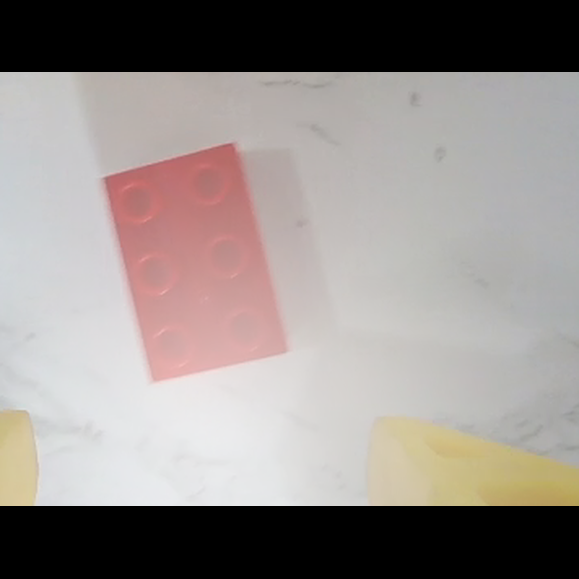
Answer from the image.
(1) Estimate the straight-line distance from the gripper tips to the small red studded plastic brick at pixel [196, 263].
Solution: 52 mm
